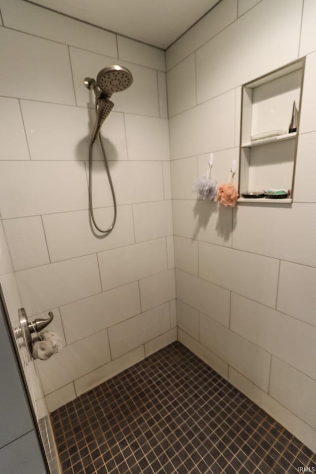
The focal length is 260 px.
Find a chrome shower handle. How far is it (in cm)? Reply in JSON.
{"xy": [30, 327], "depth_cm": 86.9}
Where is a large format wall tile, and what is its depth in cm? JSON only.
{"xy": [70, 133], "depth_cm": 138.5}
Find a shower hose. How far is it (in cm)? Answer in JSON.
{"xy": [91, 186], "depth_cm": 147.0}
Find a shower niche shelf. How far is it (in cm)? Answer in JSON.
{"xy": [265, 119], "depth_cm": 128.8}
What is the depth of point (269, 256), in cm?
130.1
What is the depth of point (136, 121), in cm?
159.8
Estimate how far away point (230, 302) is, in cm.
156.5
